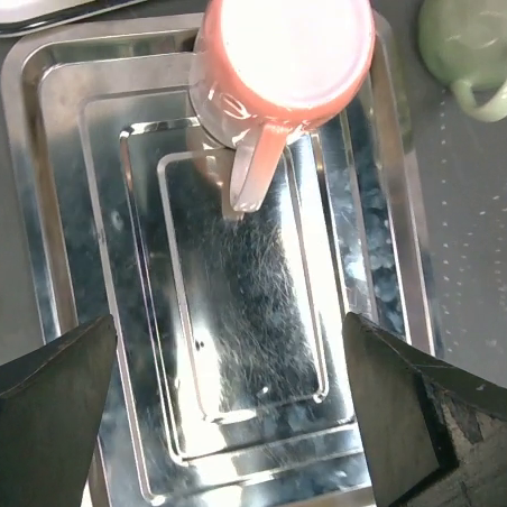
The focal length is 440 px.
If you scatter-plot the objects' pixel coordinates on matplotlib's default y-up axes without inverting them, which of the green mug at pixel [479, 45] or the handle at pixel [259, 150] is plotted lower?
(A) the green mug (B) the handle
(A) the green mug
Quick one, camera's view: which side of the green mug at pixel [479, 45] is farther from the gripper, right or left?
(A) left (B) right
(B) right
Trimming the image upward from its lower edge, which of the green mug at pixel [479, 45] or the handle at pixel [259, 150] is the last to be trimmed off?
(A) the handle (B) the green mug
(B) the green mug
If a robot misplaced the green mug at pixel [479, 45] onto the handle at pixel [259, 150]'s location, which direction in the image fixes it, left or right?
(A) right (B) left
(A) right
